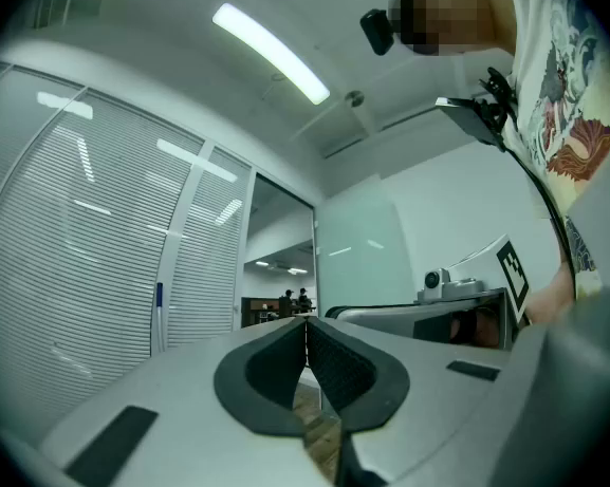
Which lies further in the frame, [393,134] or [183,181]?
[393,134]

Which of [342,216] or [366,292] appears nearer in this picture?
[366,292]

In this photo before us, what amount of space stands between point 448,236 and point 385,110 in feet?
7.132

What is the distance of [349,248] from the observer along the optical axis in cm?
167.9

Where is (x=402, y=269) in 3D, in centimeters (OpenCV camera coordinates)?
(89.0, 24.5, 132.8)

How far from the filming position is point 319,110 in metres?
2.014

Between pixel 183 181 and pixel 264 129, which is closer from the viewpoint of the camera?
pixel 183 181

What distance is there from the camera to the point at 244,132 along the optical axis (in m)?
1.431

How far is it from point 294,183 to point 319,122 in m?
1.341

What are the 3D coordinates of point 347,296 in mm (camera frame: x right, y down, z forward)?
(433, 543, 1566)

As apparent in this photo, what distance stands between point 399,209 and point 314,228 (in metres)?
1.025

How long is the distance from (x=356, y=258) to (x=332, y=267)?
29.3cm

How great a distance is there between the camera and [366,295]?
1456mm

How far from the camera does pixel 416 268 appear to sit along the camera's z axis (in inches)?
53.12

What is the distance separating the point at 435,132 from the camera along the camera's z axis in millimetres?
1637

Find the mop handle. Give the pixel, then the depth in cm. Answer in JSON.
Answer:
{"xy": [160, 292], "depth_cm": 65.2}

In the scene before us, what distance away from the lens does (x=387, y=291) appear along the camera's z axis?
4.451 ft

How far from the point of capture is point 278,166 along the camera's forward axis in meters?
1.724
